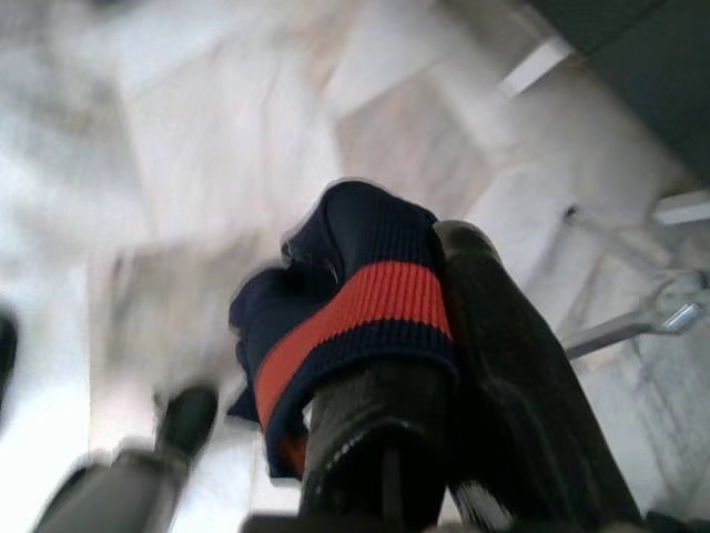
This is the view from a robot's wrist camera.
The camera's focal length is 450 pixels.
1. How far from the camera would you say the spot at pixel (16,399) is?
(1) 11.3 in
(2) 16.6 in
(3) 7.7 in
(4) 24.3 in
(4)
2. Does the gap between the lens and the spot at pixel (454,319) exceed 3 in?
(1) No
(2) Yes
(1)
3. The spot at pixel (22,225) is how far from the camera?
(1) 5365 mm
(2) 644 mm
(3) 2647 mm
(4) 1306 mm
(2)
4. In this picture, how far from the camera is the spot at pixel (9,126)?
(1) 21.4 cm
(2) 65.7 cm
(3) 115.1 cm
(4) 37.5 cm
(2)
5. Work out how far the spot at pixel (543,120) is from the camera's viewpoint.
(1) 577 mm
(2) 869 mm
(2)
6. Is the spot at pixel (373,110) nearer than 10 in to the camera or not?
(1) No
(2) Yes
(1)
